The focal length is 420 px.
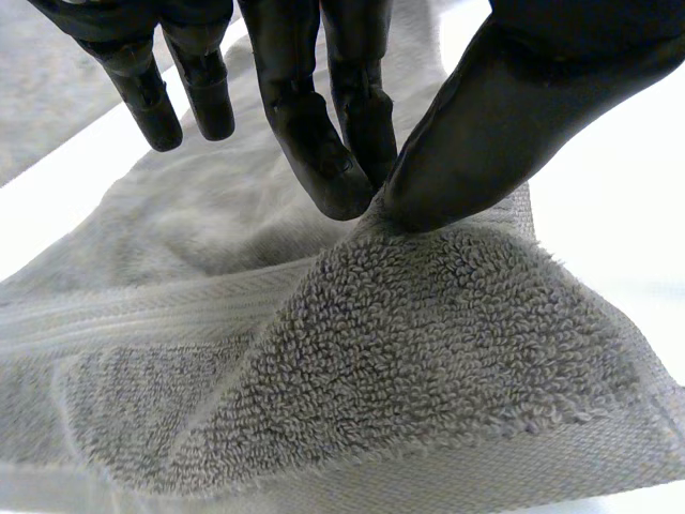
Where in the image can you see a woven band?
[139,312]

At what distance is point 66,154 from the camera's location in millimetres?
631

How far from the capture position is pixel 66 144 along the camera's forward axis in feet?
2.211

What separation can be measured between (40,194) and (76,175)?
54mm

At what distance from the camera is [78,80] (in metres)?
0.684

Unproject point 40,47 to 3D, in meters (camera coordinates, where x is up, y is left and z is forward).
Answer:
(0.326, 0.464, 0.638)

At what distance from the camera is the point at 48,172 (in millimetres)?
599

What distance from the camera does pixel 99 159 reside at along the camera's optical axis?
565 millimetres

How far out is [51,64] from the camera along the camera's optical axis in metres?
0.652

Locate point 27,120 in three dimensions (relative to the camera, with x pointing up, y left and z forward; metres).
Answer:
(0.216, 0.487, 0.641)

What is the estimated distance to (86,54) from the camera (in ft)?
2.251

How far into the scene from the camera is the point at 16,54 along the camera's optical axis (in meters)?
0.617
